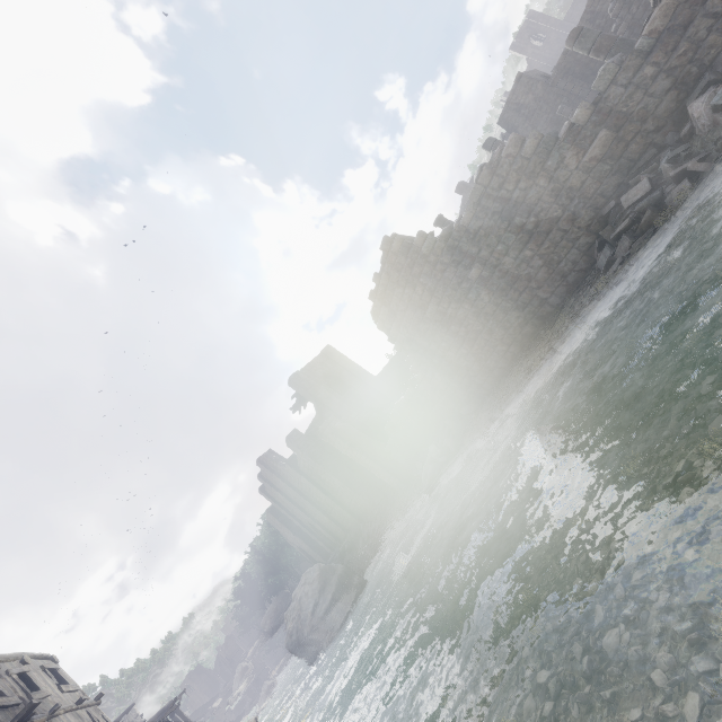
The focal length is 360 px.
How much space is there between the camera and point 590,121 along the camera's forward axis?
378 inches

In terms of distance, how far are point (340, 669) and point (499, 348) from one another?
1469 cm

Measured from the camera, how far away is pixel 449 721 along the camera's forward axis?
5621 millimetres

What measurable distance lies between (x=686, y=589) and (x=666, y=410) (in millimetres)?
2902

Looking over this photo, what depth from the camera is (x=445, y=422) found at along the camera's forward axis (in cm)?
1828

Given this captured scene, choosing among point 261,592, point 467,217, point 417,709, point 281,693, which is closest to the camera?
point 417,709

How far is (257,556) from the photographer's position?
61562 mm

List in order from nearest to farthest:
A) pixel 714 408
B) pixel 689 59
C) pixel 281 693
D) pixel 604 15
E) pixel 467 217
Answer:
pixel 714 408, pixel 689 59, pixel 467 217, pixel 281 693, pixel 604 15

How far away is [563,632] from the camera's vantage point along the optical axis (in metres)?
4.60

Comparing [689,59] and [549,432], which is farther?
[689,59]

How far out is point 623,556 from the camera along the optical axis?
440cm

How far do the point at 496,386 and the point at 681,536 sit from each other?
12.0m

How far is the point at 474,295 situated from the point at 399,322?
392 cm

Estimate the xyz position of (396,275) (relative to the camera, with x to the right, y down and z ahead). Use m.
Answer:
(1.55, -3.71, 15.71)

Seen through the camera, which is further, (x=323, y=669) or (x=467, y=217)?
(x=323, y=669)

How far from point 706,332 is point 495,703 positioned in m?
6.23

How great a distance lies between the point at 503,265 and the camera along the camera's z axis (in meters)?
13.0

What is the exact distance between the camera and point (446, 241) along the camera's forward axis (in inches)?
534

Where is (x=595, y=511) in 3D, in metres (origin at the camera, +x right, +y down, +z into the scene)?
(3.52, 2.26, 5.43)

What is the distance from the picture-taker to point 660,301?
722cm

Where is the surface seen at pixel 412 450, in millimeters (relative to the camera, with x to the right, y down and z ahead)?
(3150, 5504, 22156)

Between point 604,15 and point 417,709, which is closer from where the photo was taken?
point 417,709

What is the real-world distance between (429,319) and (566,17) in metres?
77.5
